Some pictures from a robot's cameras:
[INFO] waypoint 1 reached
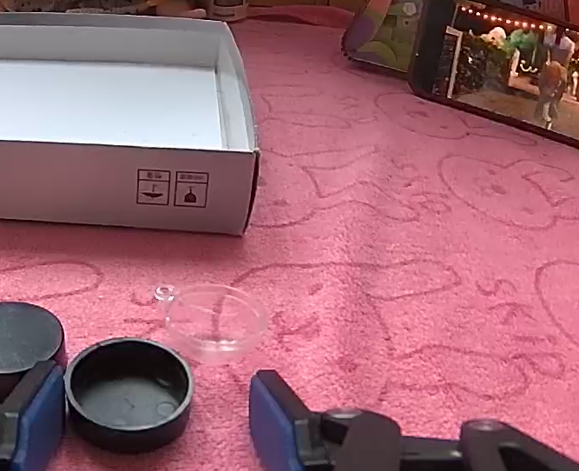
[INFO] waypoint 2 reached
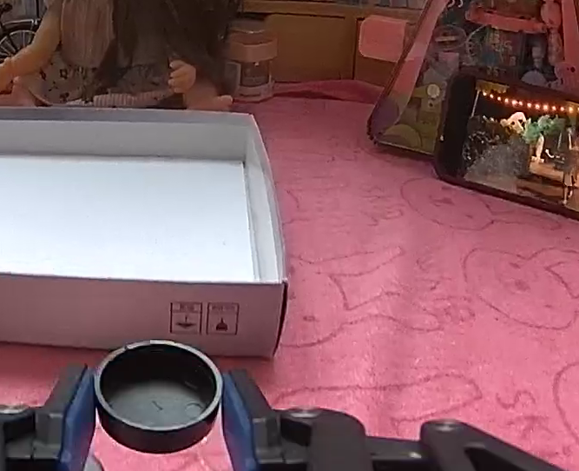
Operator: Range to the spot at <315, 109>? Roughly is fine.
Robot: 596mm
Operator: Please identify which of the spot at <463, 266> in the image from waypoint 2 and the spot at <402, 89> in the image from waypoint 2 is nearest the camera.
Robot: the spot at <463, 266> in the image from waypoint 2
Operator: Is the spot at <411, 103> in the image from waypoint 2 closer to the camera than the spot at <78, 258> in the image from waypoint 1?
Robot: no
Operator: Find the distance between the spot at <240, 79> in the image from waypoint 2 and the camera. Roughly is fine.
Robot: 584mm
